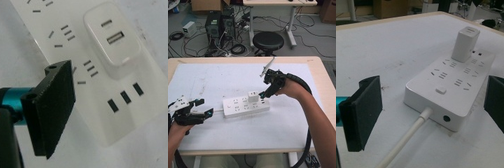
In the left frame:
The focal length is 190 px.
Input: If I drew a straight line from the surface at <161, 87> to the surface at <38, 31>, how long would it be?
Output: 12.9 centimeters
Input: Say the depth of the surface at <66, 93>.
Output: 10.7 centimeters
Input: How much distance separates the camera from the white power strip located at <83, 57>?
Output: 18.6 centimeters
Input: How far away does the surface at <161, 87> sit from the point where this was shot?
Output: 17.0 centimeters
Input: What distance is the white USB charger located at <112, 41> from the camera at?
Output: 18.4 centimeters
